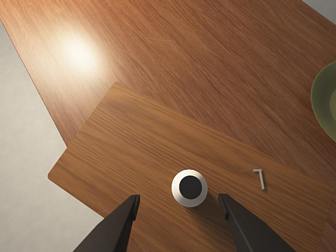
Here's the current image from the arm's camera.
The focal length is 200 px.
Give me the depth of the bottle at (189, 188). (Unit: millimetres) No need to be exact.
Maybe 254 mm.
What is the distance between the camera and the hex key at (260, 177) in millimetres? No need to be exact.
The camera is 366 mm from the hex key at (260, 177).
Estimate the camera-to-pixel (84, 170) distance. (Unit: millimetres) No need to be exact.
The depth is 400 mm.
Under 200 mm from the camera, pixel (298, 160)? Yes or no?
No
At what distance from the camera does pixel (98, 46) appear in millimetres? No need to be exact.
Close to 502 mm.
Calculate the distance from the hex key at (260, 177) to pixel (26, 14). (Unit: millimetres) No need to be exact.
737 mm
